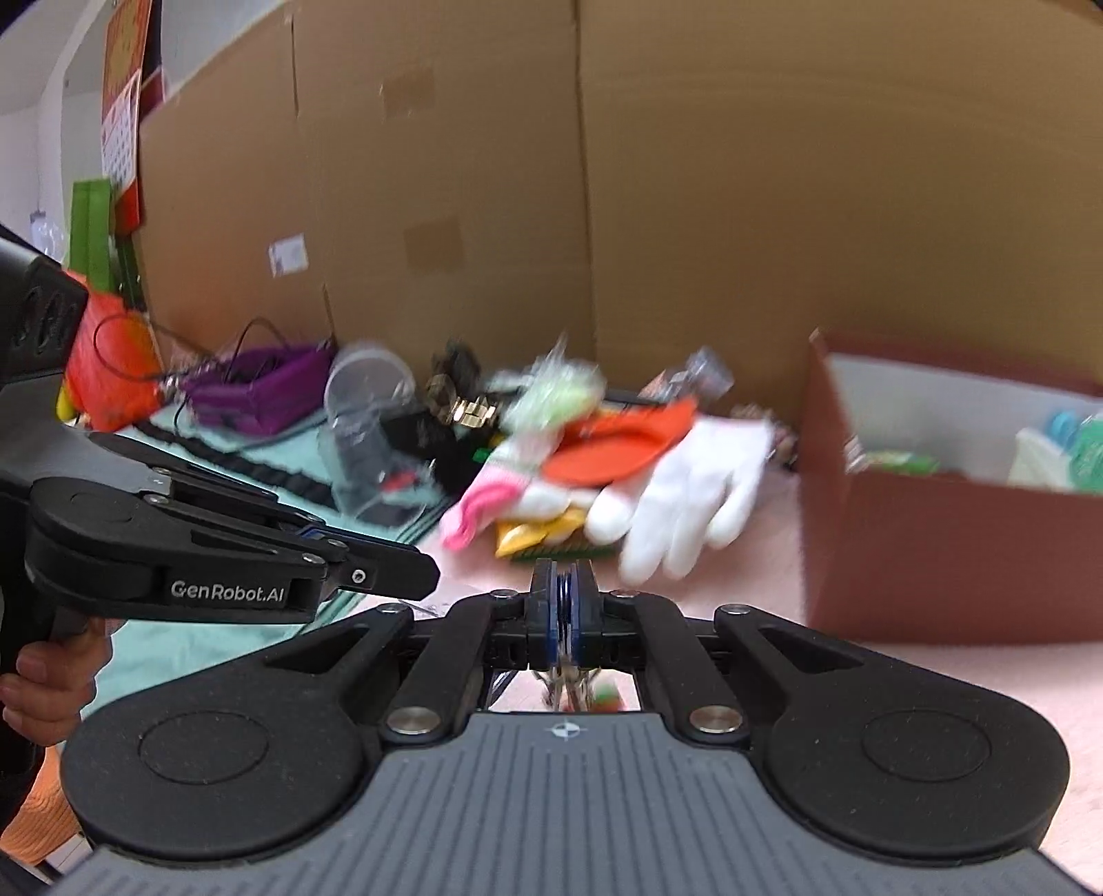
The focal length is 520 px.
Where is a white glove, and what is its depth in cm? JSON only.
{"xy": [698, 493], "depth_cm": 26.8}
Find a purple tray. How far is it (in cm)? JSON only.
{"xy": [262, 402], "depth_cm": 50.9}
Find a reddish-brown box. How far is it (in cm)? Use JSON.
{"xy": [939, 558], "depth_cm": 18.4}
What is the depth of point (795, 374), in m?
0.38
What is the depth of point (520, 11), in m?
0.33
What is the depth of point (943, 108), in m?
0.23
